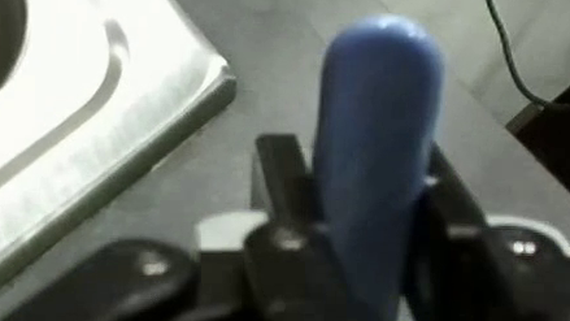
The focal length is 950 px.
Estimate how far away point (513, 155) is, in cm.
31.1
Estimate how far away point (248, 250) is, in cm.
12.7
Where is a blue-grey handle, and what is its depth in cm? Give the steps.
Location: (379, 82)
Opposite edges: (315, 162), (424, 180)
Size in pixels = √((424 - 315)² + (180 - 162)²) = 110 px
Physical size ≈ 1.7 cm
Depth = focal length · physical size / size in pixels = 950 · 1.7 / 110 = 14.7 cm
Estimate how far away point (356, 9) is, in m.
0.33
